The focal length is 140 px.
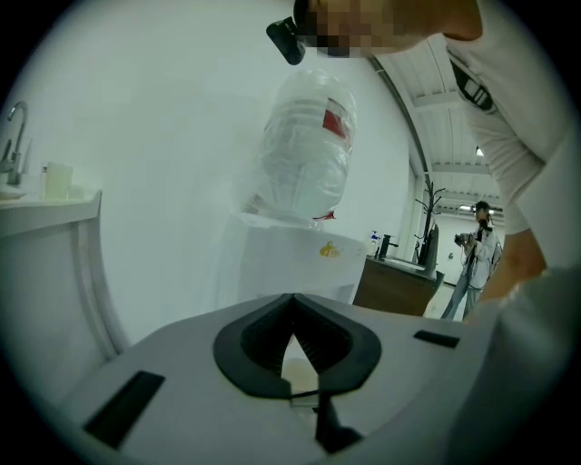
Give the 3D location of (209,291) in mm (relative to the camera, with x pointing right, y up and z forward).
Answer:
(-264, -194, 384)

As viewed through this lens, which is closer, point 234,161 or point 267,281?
point 267,281

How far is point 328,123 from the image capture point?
0.24 metres

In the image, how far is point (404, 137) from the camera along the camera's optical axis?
1.25 m

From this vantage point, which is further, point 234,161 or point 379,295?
point 379,295

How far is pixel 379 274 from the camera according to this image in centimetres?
70.5

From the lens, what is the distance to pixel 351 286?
31.0cm

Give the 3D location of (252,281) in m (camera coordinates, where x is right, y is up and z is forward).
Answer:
(-0.052, -0.070, 0.177)

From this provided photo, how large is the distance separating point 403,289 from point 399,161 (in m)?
1.33

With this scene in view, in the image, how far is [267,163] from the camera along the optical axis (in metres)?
0.27

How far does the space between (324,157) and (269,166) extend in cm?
11.5

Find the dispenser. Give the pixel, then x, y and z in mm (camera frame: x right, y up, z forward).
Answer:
(290, 264), at (0, -50, 201)

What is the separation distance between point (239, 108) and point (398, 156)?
1.54 m

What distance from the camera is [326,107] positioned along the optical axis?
0.24 metres

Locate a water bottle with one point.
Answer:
(309,150)

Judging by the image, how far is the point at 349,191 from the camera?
686 millimetres

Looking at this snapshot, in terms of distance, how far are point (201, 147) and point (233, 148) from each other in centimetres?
9.4

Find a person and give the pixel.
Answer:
[474, 255]

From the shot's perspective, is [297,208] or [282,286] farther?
[297,208]

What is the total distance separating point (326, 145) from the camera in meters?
0.25
